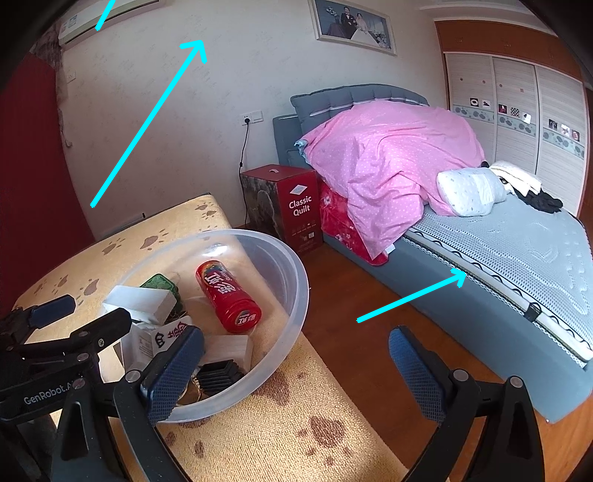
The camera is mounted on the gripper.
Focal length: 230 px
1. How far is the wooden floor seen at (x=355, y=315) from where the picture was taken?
104.1 cm
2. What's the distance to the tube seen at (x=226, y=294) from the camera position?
18.6 cm
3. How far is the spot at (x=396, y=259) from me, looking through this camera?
101.6 cm
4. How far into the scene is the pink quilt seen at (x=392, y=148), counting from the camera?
84.9 cm
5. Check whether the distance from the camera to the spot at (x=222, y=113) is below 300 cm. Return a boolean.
true
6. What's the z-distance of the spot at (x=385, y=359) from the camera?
83.4 cm
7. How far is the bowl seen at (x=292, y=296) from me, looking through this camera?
18.1 cm
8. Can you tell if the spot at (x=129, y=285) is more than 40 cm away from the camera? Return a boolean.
false
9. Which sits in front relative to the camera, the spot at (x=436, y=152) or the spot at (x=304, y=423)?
the spot at (x=304, y=423)
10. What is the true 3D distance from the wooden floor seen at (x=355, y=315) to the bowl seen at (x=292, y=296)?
93.2 cm
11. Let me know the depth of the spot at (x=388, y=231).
96.9 cm
